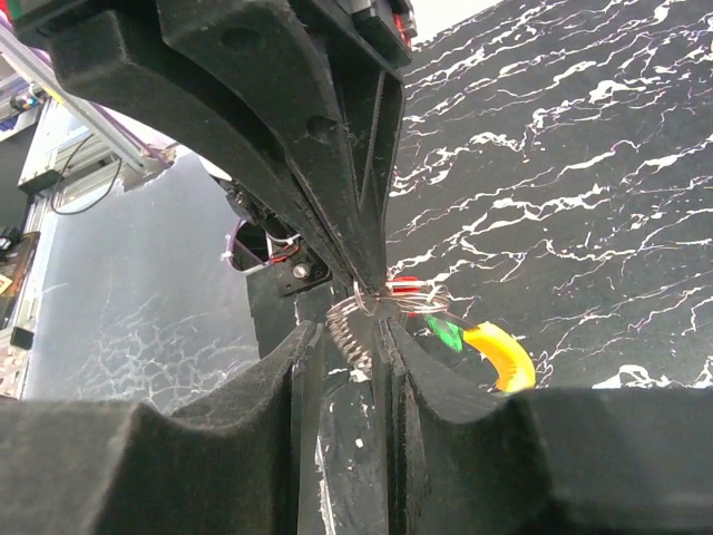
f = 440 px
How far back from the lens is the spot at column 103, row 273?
Approx. 685 millimeters.
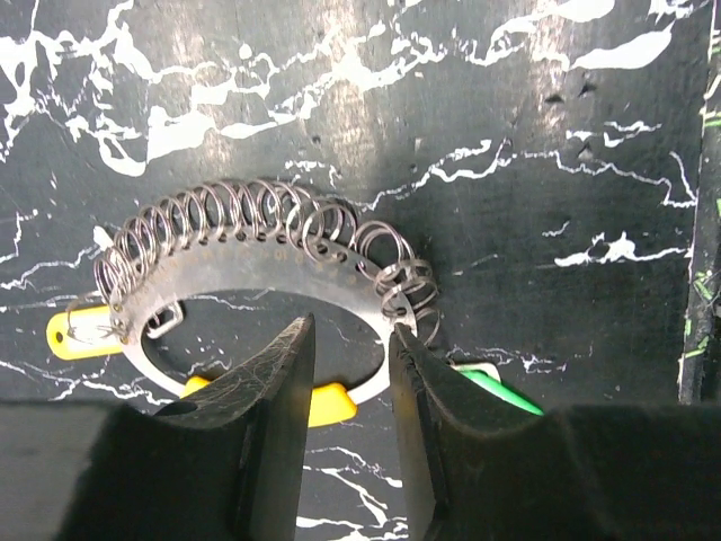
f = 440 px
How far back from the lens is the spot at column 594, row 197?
Approx. 149 millimeters.
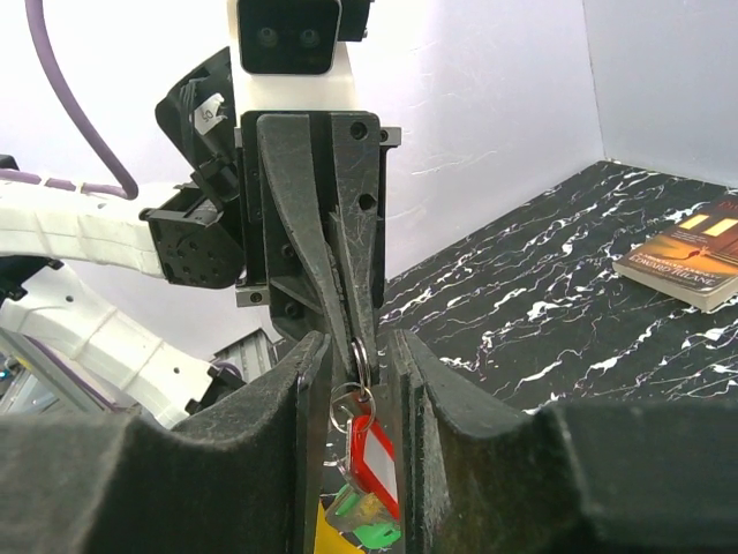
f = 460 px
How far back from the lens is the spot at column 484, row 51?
Approx. 737 millimeters.
